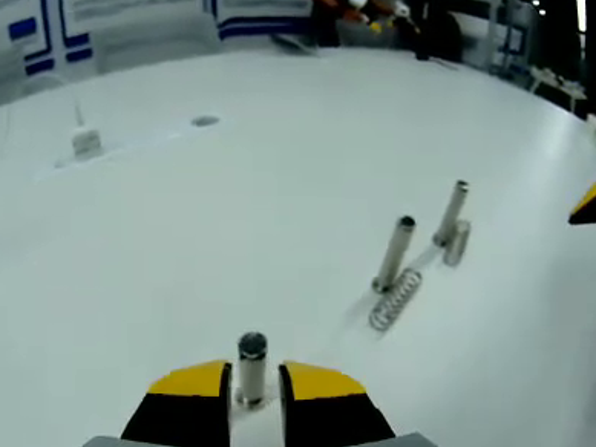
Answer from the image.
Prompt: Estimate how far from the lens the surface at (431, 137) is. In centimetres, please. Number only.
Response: 46.2

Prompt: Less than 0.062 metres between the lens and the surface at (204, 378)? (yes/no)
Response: no

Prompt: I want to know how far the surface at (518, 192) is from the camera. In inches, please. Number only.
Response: 14.0

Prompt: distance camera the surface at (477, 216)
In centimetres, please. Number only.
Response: 30.2

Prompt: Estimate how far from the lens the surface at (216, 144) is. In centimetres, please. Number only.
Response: 37.7

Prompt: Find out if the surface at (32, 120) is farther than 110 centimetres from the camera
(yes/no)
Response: no

